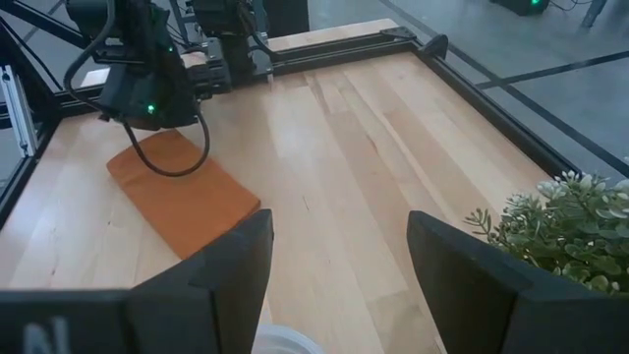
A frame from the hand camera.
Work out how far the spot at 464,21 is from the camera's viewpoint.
278.1 cm
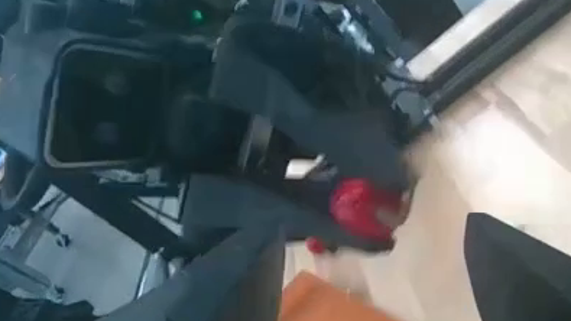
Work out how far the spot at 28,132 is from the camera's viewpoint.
17.6 cm
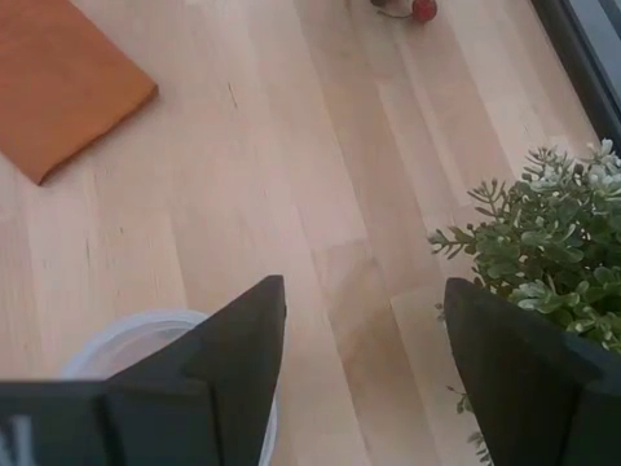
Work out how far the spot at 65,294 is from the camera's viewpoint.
28.8 cm
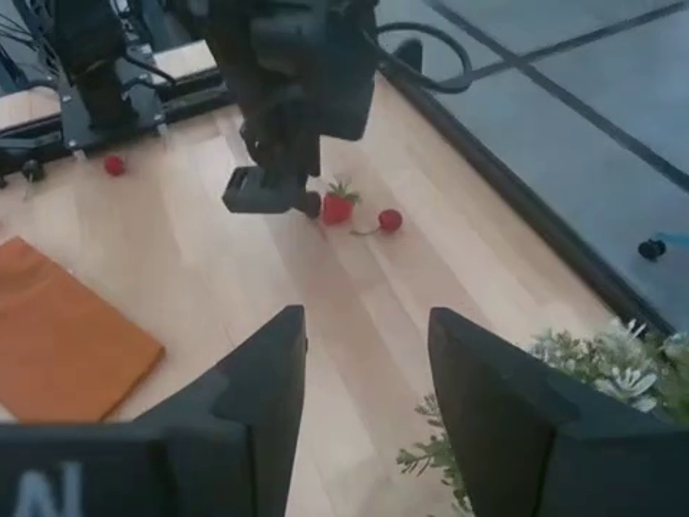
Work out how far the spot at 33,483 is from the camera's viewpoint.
3.4 cm
